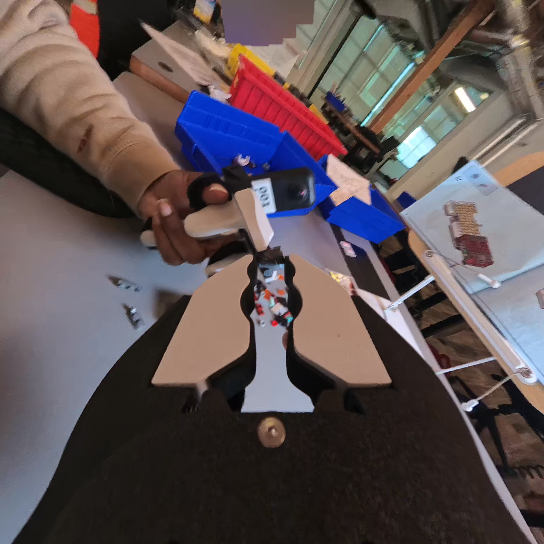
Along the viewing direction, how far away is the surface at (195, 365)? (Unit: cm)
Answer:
About 6.7cm.
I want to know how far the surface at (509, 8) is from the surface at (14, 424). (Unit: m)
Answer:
About 5.086m.
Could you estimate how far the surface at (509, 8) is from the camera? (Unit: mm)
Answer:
About 2712mm.
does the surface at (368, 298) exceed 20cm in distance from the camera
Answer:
Yes.
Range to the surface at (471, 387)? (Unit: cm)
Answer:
About 227.8cm.
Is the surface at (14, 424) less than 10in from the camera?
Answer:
Yes.
